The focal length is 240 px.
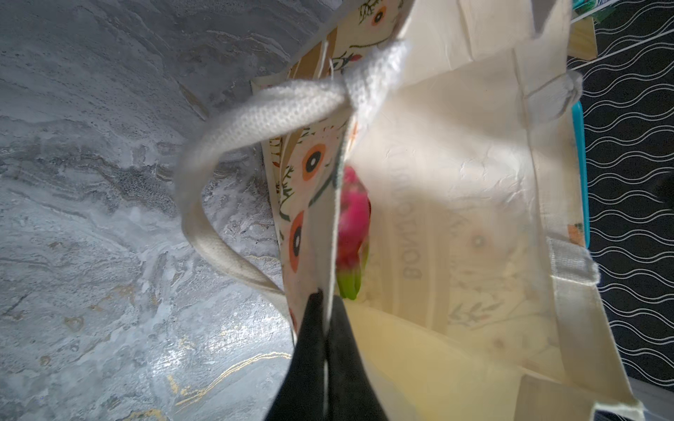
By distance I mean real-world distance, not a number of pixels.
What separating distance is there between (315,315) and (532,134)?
0.247m

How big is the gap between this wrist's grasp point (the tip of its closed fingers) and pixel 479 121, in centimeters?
22.9

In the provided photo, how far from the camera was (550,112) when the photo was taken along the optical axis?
194 mm

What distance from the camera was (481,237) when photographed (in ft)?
0.860

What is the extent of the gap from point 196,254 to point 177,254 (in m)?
0.019

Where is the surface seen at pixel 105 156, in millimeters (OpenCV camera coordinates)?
(-243, -42, 252)

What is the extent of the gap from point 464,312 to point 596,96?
68.7 centimetres

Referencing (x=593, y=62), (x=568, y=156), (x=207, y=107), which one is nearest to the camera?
(x=568, y=156)

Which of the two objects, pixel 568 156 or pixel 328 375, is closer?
pixel 328 375

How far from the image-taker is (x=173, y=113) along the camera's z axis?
0.940 feet

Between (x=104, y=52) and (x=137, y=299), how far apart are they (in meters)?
0.260

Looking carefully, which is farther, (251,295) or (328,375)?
(251,295)

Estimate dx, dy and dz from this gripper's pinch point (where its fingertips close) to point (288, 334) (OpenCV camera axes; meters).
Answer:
(-0.059, 0.124, 0.232)

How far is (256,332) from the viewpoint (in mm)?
306

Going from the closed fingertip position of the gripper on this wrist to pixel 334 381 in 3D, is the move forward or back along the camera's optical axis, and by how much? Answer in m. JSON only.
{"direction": "back", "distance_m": 0.032}

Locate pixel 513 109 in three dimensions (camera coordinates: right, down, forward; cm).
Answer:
(16.1, -7.4, 20.8)

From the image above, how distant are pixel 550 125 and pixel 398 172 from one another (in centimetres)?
13.7

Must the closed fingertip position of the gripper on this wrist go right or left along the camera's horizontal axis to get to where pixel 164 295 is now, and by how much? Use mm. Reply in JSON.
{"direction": "left", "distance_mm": 188}

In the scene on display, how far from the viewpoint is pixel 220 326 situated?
0.287 metres

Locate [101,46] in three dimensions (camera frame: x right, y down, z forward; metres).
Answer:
(-0.259, -0.161, 0.264)

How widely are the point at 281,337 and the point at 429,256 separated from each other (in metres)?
0.221

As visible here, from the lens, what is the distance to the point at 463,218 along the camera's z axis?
269mm

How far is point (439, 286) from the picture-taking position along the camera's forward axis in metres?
0.287

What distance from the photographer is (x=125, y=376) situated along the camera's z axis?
243 millimetres

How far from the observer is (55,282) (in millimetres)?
227

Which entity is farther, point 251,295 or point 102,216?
point 251,295

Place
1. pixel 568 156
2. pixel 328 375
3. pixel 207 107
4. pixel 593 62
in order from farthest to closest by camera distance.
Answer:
pixel 593 62, pixel 207 107, pixel 568 156, pixel 328 375
